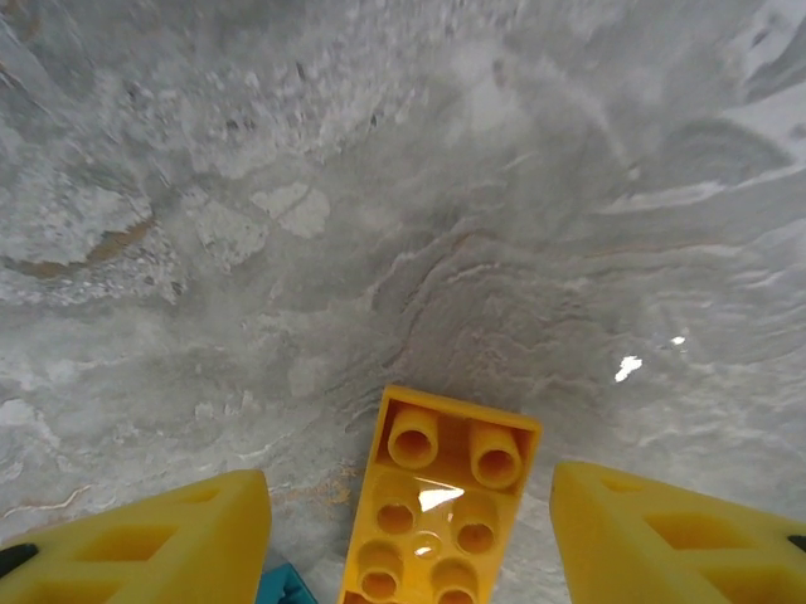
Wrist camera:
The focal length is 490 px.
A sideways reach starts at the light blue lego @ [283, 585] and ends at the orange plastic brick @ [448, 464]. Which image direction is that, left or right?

Right.

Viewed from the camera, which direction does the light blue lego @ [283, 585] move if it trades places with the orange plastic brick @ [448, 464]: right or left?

Right.

